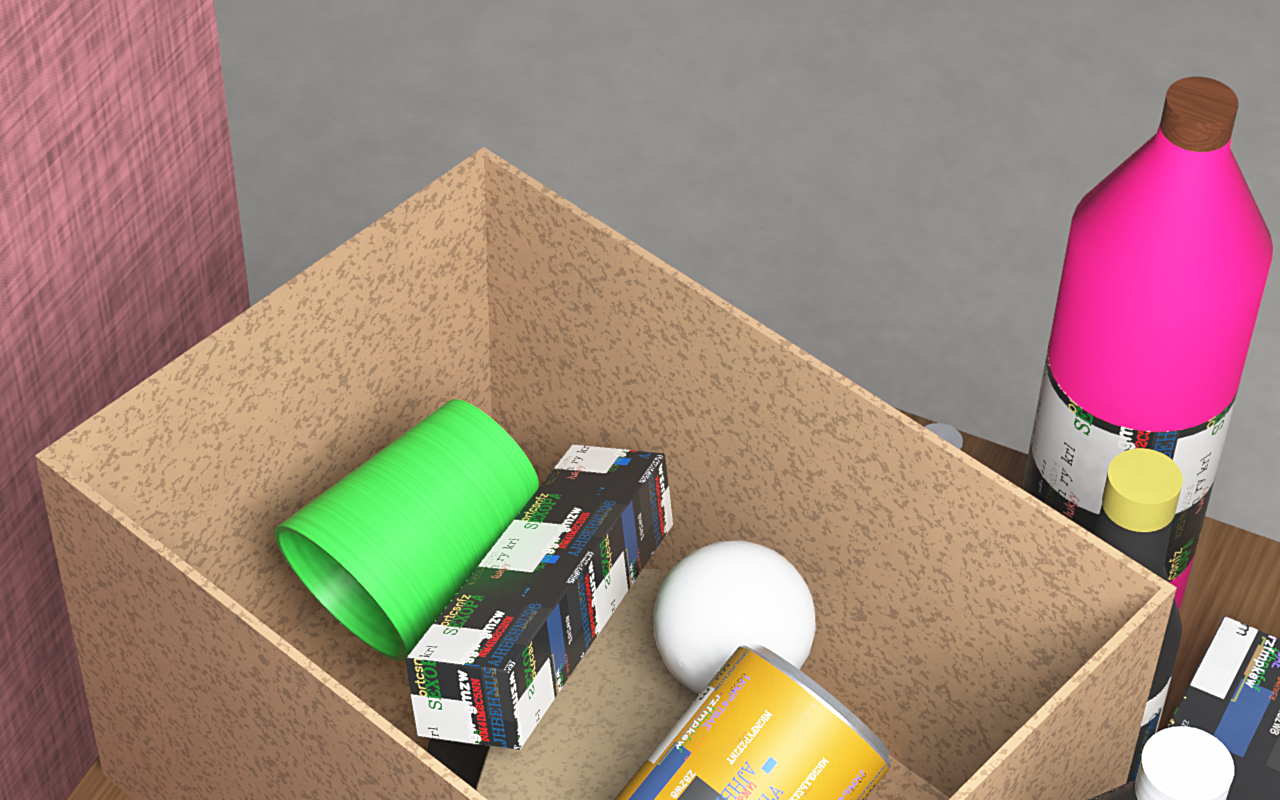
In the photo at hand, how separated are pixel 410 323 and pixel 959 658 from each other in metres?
0.30

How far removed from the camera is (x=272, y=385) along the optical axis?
119.4 cm

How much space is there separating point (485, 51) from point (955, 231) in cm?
50.8

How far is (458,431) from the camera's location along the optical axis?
116.9cm

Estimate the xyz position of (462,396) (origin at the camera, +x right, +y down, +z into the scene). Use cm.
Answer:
(-8.7, -0.2, 132.4)

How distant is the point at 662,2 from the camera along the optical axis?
271.5cm

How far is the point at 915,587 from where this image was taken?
1.18 meters

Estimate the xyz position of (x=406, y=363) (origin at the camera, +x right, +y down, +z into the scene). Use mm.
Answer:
(-110, -17, 1269)

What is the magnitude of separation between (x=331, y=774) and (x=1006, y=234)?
1527 mm

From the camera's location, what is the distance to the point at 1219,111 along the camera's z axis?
1.12m

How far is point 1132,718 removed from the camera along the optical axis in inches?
43.78

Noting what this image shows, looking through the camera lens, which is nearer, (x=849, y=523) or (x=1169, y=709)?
(x=849, y=523)

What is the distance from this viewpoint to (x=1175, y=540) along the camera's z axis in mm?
1273

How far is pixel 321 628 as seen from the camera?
1315 mm

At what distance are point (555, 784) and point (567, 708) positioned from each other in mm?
46

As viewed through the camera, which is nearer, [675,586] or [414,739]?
[675,586]

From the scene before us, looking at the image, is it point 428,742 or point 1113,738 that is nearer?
point 1113,738
